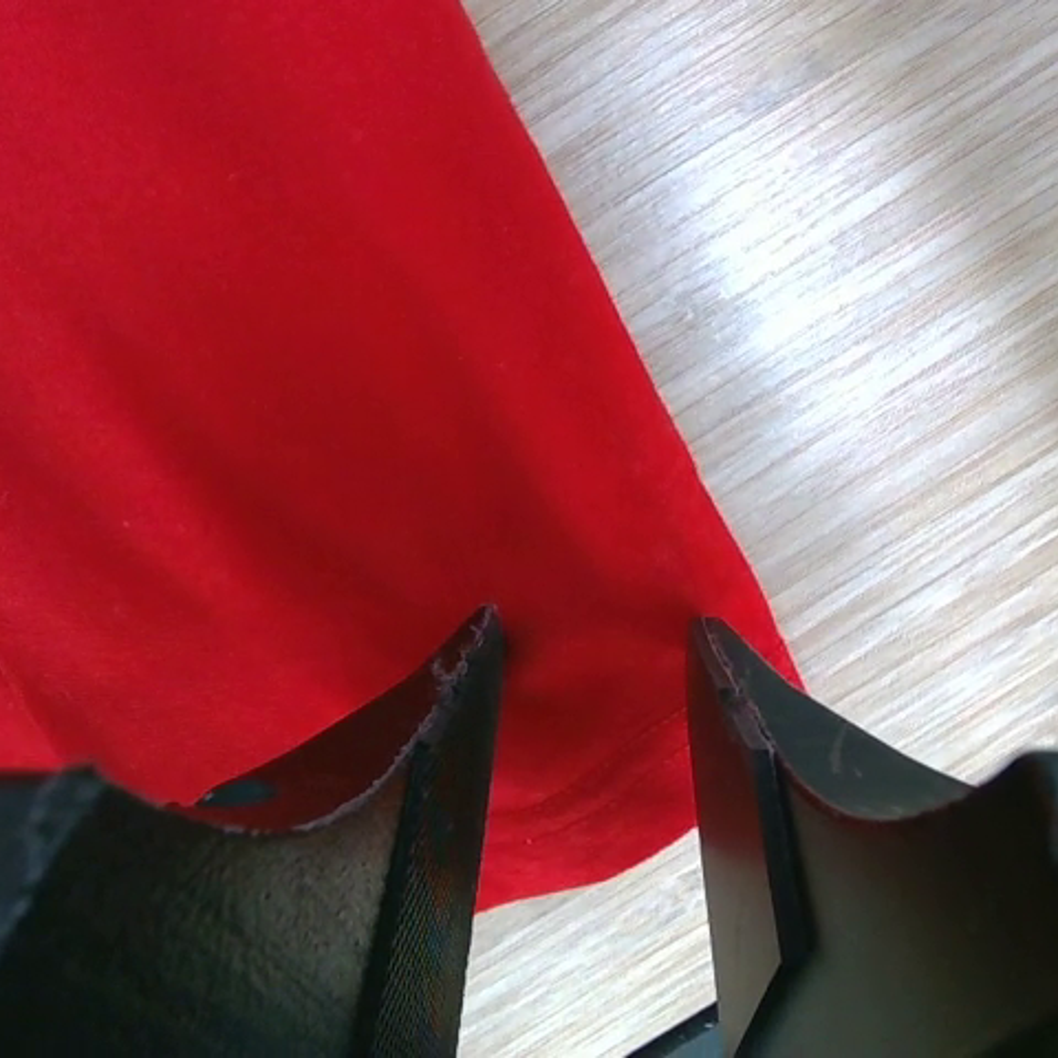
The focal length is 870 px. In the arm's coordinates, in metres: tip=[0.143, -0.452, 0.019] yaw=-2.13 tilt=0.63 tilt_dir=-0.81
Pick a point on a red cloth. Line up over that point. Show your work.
Red cloth: at (281, 386)
Where the gripper would land: (598, 637)
Gap right in the picture: about -0.050 m
Gap up in the picture: about 0.043 m
Picture right, in the arm's axes = (cos(yaw), sin(yaw)) = (cos(-2.13), sin(-2.13)) = (-0.531, -0.848)
Picture up, in the arm's axes = (-sin(yaw), cos(yaw)) = (0.848, -0.531)
Move = gap right * picture right + gap up * picture up = -0.050 * (-0.531, -0.848) + 0.043 * (0.848, -0.531) = (0.063, 0.020) m
Goal = tip + move = (0.143, -0.452) + (0.063, 0.020) = (0.206, -0.432) m
Length of the move = sqrt(0.063^2 + 0.020^2) = 0.066 m
Already lined up (within 0.02 m)? 0.066 >= 0.02, so no
